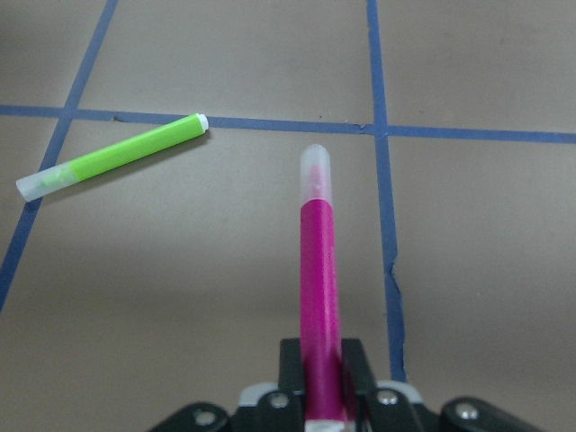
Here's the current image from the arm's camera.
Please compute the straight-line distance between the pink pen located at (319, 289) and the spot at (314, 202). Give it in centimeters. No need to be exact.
Roughly 4cm in a straight line.

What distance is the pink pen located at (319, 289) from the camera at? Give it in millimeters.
The pink pen located at (319, 289) sits about 168mm away.

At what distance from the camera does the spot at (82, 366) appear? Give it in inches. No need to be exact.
It's about 9in away.

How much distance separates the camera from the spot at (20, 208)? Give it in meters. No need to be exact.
Maybe 0.28m.

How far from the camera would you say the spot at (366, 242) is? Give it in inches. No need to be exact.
Estimated at 11in.

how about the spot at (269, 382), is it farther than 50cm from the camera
No

